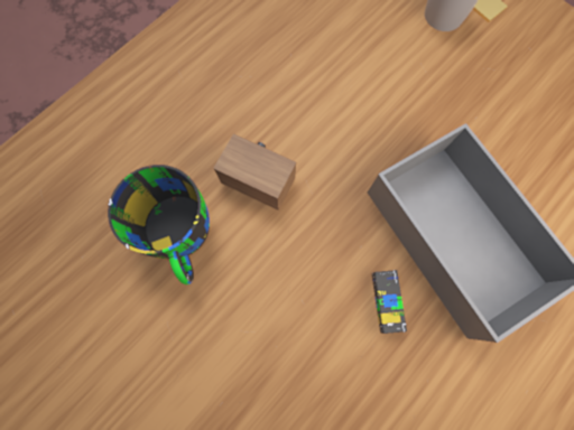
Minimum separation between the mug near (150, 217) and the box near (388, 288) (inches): 7.1 inches
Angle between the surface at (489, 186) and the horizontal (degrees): 90 deg
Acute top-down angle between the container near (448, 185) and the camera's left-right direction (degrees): 59 deg
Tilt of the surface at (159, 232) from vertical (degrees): 90 deg
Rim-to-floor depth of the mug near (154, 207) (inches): 2.9 inches
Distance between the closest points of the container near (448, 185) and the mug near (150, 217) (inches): 6.9 inches
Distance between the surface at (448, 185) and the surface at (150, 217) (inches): 13.4 inches
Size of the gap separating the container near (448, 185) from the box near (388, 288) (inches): 1.0 inches
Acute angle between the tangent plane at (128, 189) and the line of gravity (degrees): 1 deg
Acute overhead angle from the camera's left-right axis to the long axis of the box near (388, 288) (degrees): 85 deg
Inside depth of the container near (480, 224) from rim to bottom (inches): 2.2 inches
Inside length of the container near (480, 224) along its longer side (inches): 7.1 inches
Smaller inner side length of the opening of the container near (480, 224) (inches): 4.1 inches
